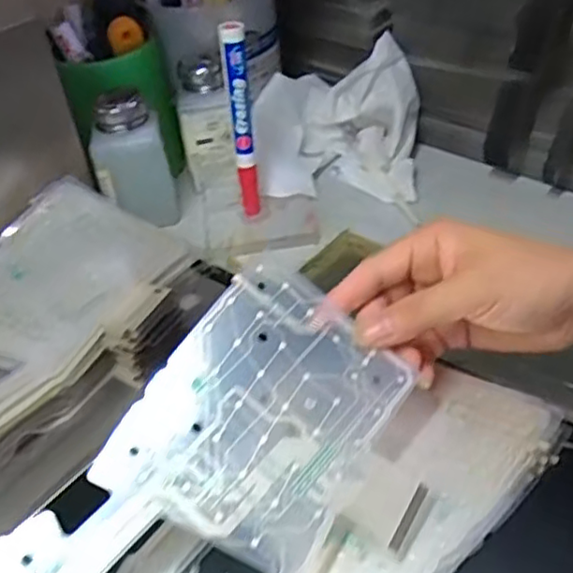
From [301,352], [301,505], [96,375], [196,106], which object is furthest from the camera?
[196,106]

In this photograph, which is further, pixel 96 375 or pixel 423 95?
pixel 423 95

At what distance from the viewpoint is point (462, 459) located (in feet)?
1.028

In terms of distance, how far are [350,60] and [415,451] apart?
0.395m

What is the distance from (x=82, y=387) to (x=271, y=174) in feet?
0.764

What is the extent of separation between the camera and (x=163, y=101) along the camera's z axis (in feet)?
1.711

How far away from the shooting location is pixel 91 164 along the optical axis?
0.469 m

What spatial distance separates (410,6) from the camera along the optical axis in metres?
0.486

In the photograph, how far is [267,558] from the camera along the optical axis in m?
0.261

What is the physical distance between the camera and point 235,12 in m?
0.509

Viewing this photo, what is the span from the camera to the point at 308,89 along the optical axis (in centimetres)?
56.4

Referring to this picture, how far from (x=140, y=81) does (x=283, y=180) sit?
135mm

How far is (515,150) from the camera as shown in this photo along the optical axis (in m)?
0.487

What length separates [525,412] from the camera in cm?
32.2

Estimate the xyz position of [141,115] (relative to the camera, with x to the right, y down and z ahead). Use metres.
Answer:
(-0.107, -0.126, 0.470)

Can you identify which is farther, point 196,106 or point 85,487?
point 196,106

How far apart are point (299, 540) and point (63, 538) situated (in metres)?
0.095

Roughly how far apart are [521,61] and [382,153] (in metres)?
0.136

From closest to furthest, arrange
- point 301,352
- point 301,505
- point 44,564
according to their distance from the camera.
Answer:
point 44,564
point 301,505
point 301,352

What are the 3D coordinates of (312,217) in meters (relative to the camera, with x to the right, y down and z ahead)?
(0.020, -0.054, 0.497)

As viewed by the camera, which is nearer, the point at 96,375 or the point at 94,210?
the point at 96,375

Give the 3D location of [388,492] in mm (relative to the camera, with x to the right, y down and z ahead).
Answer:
(45, 91, 282)

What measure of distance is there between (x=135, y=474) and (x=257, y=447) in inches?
2.12
